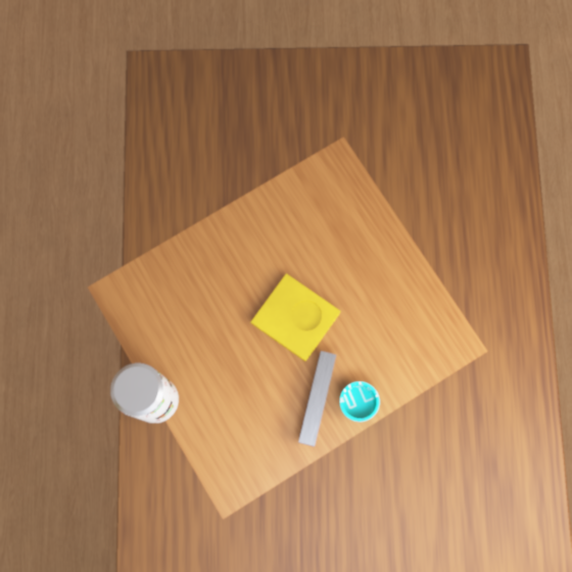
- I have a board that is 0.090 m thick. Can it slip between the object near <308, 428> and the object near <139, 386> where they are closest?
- Yes.
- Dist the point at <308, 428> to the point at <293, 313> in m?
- Approximately 0.135 m.
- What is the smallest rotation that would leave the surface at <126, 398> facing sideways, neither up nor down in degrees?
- Approximately 90°.
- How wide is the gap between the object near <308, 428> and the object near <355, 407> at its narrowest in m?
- Approximately 0.015 m.
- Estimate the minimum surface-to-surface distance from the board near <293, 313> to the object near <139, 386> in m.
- Approximately 0.114 m.
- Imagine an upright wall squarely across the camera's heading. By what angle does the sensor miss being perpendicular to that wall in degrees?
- Approximately 12°.
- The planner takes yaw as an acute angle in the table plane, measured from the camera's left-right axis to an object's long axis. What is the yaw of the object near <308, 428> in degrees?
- Approximately 76°.
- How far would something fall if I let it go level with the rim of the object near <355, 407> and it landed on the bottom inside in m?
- Approximately 0.024 m.
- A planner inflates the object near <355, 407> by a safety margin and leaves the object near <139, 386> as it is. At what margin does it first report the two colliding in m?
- Approximately 0.183 m.
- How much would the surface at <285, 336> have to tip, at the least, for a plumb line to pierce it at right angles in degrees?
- Approximately 1°.
